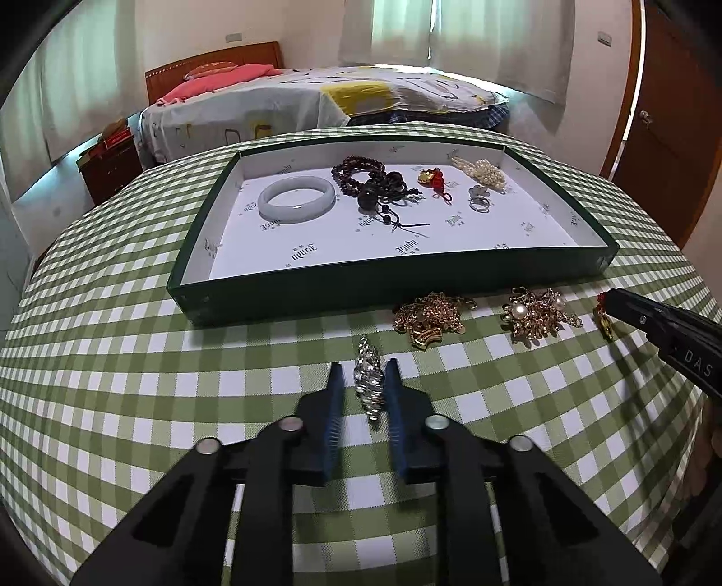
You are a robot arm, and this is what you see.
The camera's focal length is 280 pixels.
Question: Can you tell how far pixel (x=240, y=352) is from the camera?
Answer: approximately 13.7 cm

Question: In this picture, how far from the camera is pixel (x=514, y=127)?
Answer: approximately 129.1 cm

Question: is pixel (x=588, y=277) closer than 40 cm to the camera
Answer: yes

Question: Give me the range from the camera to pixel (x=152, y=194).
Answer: approximately 28.0 cm

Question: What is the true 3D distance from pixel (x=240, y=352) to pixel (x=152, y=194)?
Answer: approximately 32.4 cm

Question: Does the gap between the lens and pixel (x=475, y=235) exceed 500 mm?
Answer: no

